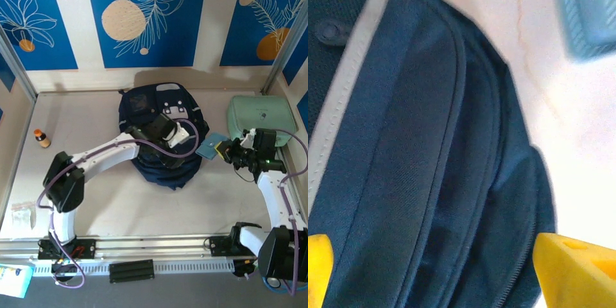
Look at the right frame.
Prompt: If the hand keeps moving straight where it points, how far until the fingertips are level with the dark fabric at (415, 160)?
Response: 1.6 in.

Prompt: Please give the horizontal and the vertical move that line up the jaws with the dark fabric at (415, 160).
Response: Left 0.3 in, then up 0.6 in.

